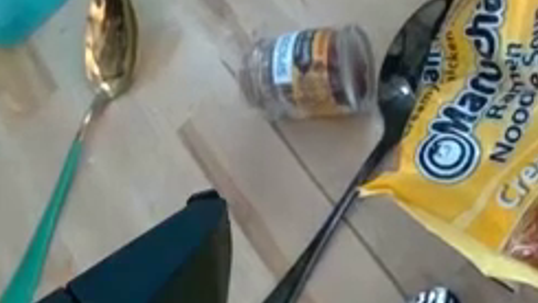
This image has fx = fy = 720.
Operator: From the viewpoint of the camera, is the black spoon seen at x=400, y=71 to the right or left of the small jar seen at x=308, y=69?
Robot: right
Operator: Would the small jar seen at x=308, y=69 be too wide for fingers opened to 6 centimeters? Yes or no?
Robot: No
